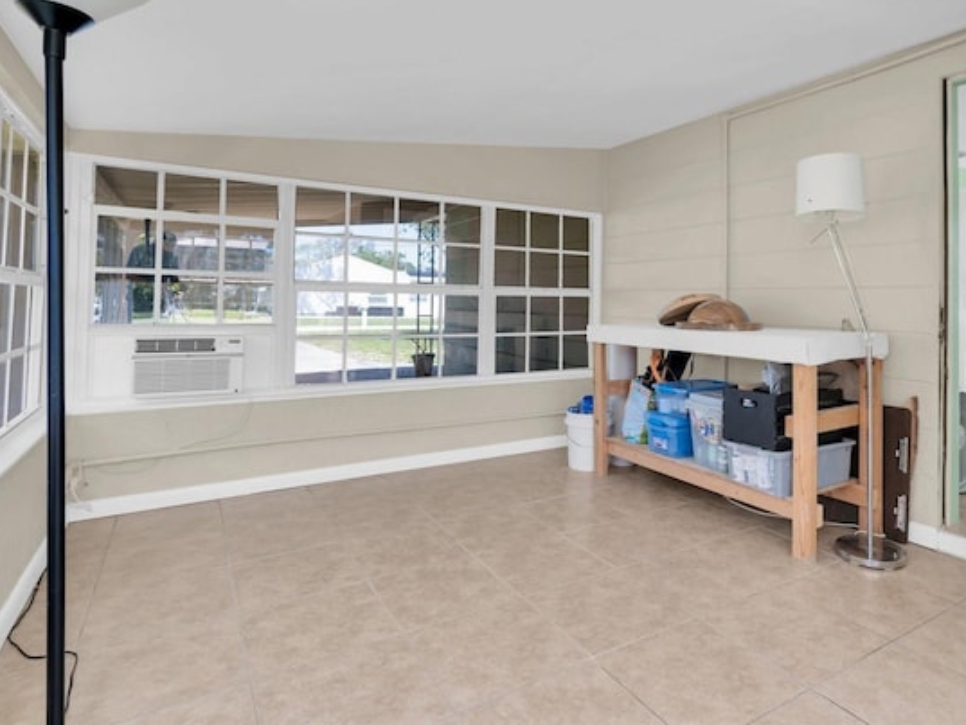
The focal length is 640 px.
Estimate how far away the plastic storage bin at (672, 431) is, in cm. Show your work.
Endpoints: (670, 412), (671, 457)
Real span ≈ 26.1 cm
Span in pixels = sqrt((671 - 670)^2 + (457 - 412)^2) = 45 px
Distance from the camera = focal length * real span / span in pixels = 640 * 26.1 / 45 = 371.2 cm
